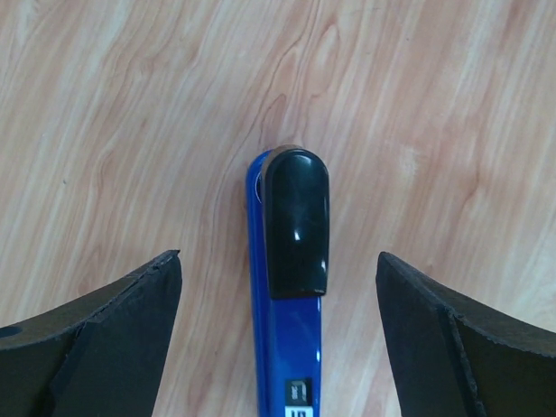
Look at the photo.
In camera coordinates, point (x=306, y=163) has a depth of 16.1 centimetres.
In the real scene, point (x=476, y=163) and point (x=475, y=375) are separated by 19.1 centimetres, point to point.
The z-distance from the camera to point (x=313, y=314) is 17.1 centimetres.
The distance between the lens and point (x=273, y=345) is 17.2 centimetres.
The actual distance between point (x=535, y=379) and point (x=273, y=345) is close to 12.7 centimetres.
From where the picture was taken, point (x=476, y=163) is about 23.7 centimetres away.
